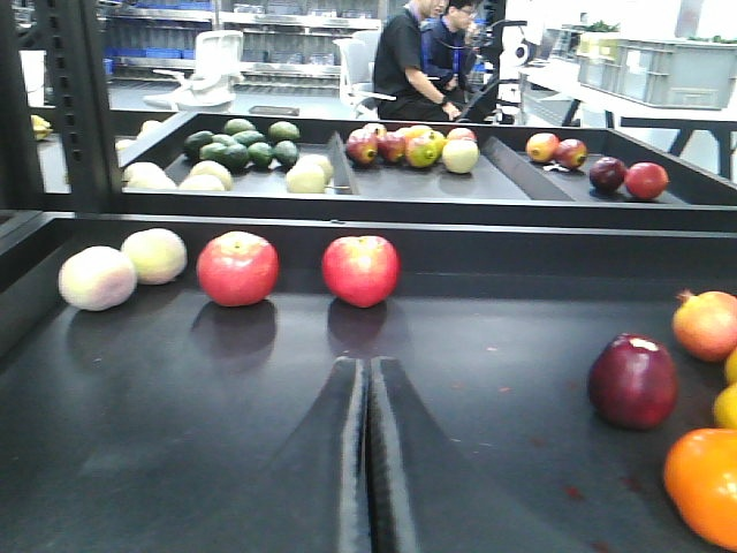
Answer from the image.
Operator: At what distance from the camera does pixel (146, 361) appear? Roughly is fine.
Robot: About 24 inches.
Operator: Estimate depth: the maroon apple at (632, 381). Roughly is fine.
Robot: About 20 inches.
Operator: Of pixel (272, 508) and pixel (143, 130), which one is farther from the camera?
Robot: Pixel (143, 130).
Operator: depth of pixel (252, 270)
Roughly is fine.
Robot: About 27 inches.
